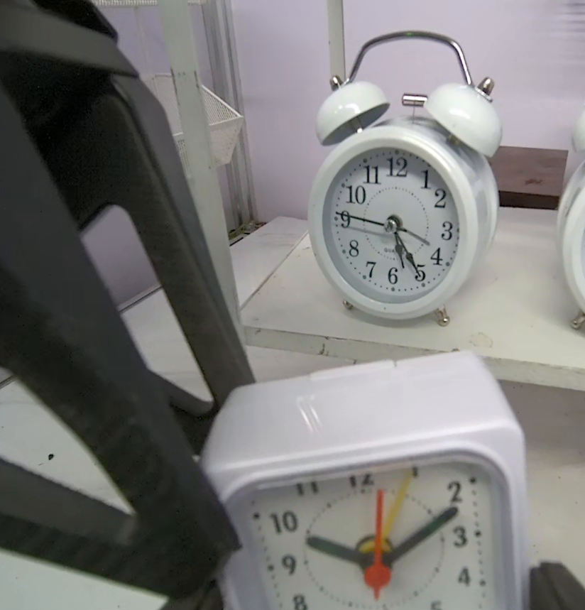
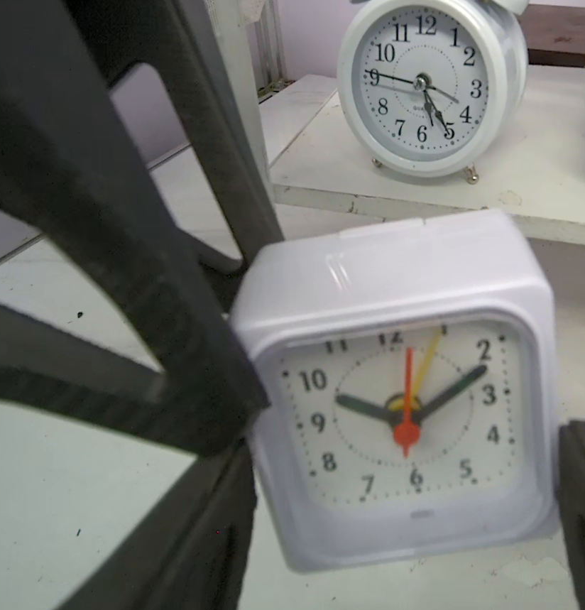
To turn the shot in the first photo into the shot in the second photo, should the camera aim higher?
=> no
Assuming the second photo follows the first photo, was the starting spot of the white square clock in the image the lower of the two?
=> yes
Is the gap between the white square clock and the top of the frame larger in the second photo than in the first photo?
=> no
